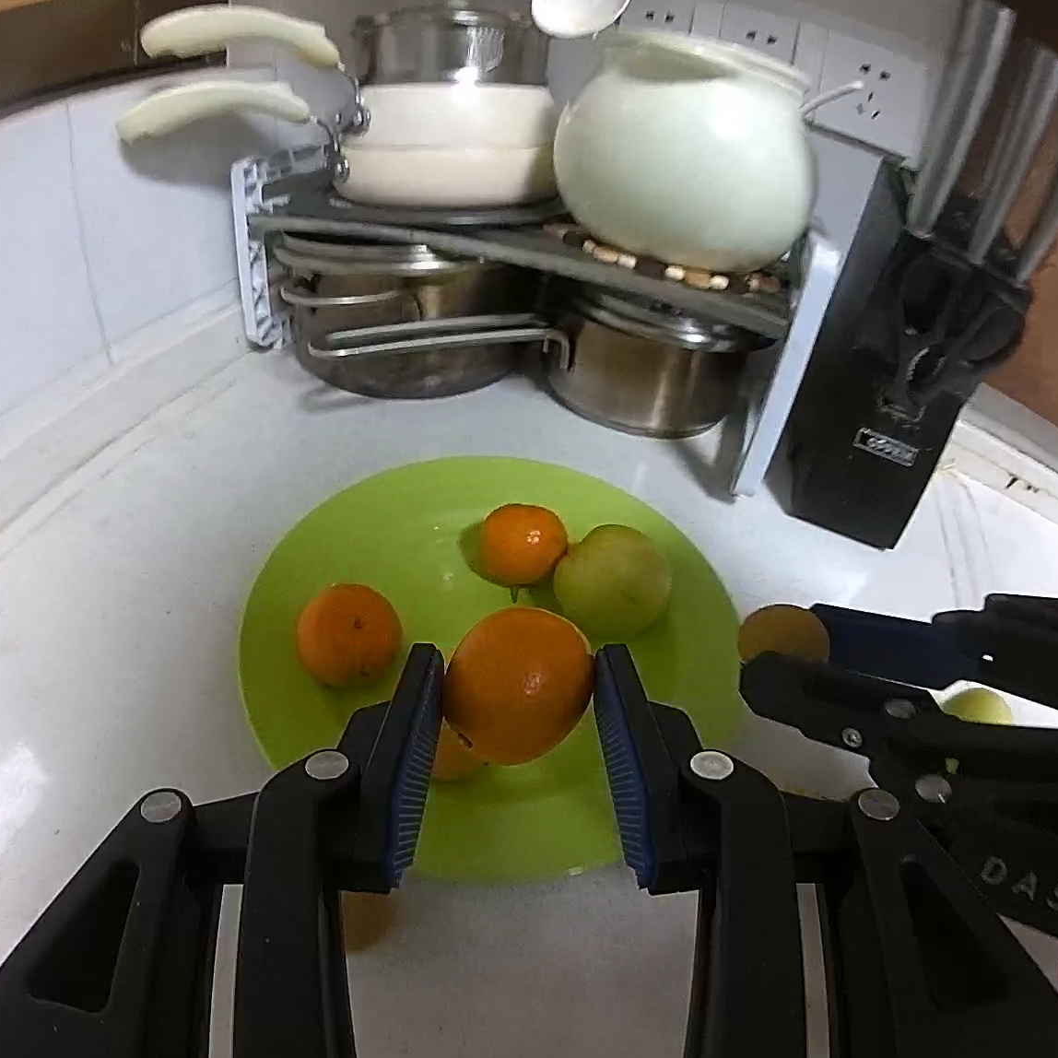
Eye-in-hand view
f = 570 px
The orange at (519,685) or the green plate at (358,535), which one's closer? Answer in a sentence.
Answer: In this photo, of the green plate at (358,535) and the orange at (519,685), the one closer to the camera is the orange.
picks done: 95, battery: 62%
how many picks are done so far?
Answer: 95 picks
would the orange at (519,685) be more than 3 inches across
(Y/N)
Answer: N
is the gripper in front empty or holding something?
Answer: It's holding an orange fruit between its two fingers.
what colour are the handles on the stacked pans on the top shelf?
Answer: The pan handles are cream.
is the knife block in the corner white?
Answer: No, the knife block is black.
